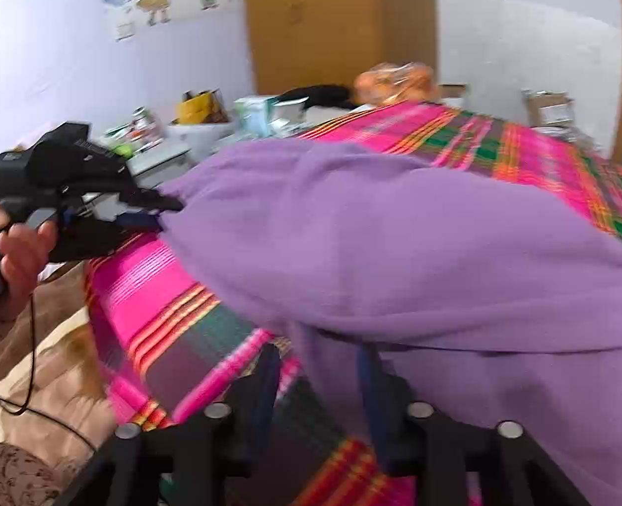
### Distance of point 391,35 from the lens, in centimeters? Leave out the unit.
94.4

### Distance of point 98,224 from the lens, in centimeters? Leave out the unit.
23.1

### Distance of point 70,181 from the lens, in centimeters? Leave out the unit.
18.2

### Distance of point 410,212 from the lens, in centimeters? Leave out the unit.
18.9

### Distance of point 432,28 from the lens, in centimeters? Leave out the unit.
110.7

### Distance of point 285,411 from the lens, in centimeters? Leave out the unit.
12.6

